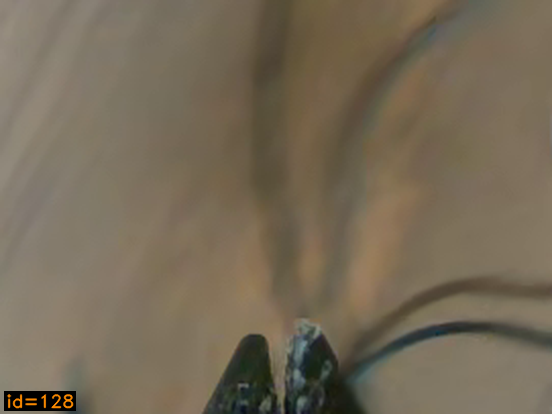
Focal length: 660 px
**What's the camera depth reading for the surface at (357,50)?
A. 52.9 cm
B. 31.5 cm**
B. 31.5 cm

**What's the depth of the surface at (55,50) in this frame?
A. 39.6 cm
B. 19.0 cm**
A. 39.6 cm

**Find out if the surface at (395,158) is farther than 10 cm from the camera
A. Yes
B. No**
A. Yes

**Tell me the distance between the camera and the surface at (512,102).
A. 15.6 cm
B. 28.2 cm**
B. 28.2 cm

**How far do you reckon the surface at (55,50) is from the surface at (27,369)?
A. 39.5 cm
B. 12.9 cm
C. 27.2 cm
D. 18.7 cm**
D. 18.7 cm

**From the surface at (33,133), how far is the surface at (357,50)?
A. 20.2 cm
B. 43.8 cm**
A. 20.2 cm

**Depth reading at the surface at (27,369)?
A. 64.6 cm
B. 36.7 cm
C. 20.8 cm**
B. 36.7 cm

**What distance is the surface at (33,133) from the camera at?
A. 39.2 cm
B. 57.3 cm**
A. 39.2 cm

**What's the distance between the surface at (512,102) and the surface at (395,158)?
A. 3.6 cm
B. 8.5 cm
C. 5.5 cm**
C. 5.5 cm

